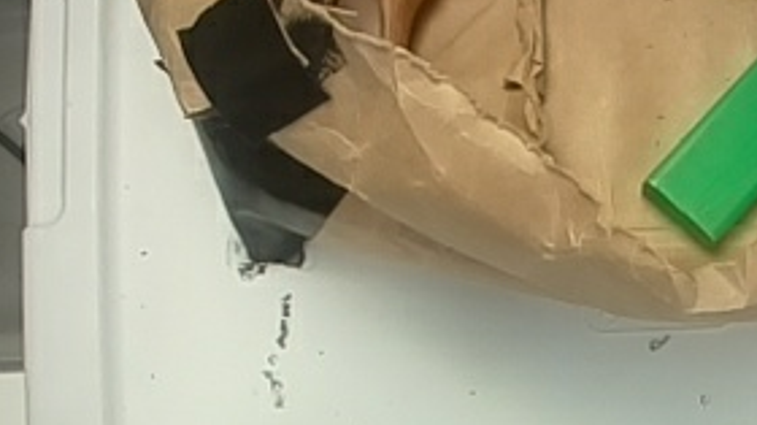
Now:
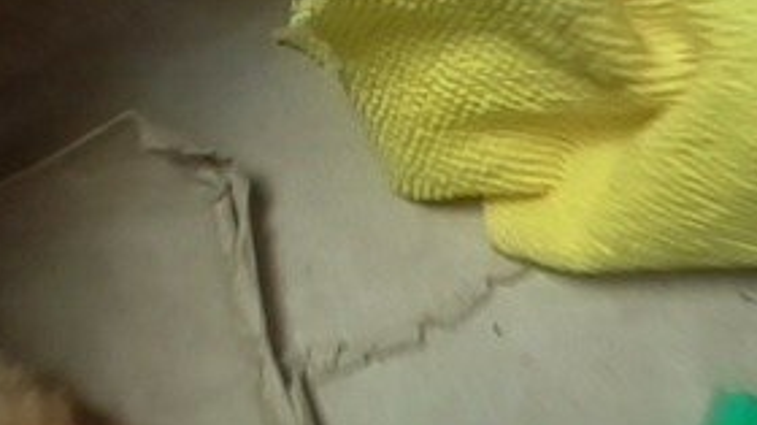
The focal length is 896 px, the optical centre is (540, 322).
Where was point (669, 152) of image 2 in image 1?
out of view
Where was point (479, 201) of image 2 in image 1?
out of view
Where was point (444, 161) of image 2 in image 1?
out of view
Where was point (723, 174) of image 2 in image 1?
out of view
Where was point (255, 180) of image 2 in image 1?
out of view
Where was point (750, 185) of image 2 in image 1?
out of view
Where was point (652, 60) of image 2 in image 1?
out of view
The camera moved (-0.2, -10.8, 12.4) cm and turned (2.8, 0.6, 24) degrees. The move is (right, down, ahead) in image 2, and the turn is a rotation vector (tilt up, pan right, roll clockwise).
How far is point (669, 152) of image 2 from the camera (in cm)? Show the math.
In image 1: out of view, so can't triangulate
Depth by eye ~ 14.4 cm
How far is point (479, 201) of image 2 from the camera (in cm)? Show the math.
In image 1: out of view, so can't triangulate
Depth by eye ~ 17.7 cm
